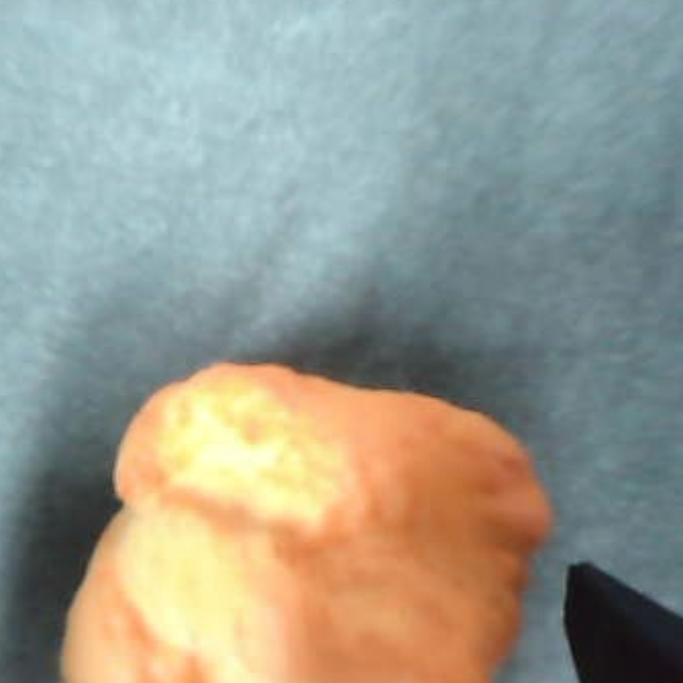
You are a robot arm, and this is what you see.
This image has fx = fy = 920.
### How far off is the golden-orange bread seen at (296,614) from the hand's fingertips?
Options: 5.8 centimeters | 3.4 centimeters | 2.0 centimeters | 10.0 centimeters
2.0 centimeters

